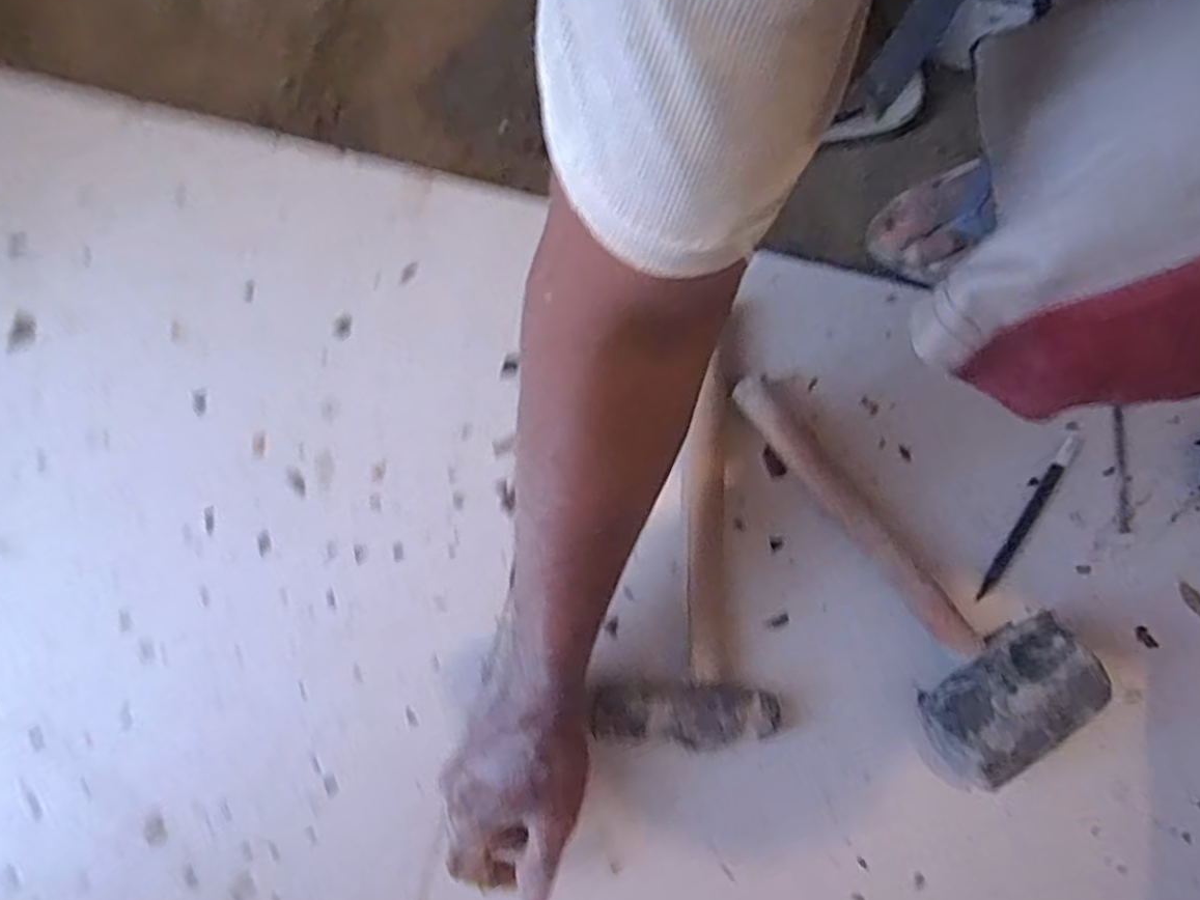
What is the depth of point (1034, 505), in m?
0.54
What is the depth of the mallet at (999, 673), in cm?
50.3
